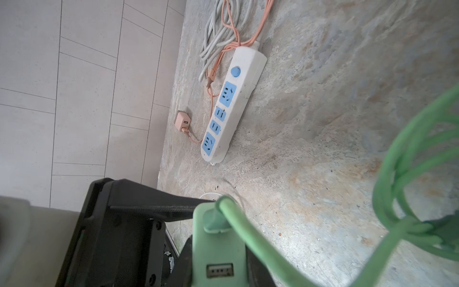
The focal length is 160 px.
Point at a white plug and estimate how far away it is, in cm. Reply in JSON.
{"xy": [247, 64], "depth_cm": 24.0}
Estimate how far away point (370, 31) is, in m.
0.153
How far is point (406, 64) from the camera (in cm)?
13.4
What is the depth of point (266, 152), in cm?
23.6
